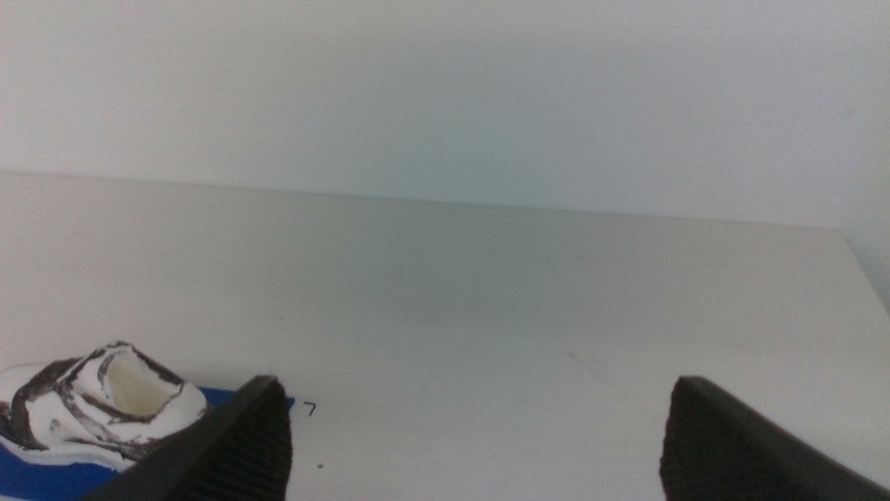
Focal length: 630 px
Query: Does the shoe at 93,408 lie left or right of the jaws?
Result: left
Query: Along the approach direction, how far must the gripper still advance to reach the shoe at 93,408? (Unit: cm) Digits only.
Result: 18.7
